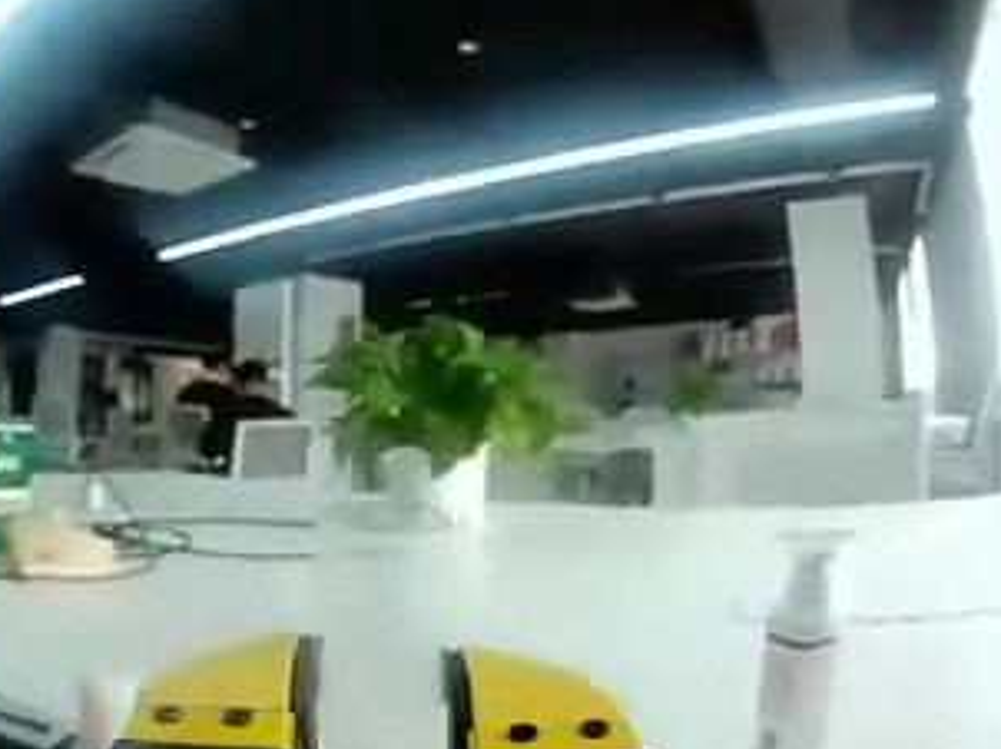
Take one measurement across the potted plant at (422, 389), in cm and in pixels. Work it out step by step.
Actual size ~ 29.3 cm
Opposite edges: (345, 342), (520, 450)
Size in the image = sqrt((520 - 345)**2 + (450 - 342)**2) = 206 px
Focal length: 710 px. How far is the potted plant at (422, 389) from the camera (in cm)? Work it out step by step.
Depth = focal length * actual size / size in the image = 710 * 29.3 / 206 = 101.0 cm
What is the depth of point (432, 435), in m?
0.939
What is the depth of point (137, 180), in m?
4.292
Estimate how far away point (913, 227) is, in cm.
473.7
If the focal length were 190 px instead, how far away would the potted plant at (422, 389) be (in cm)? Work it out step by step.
Depth = focal length * actual size / size in the image = 190 * 29.3 / 206 = 27.0 cm
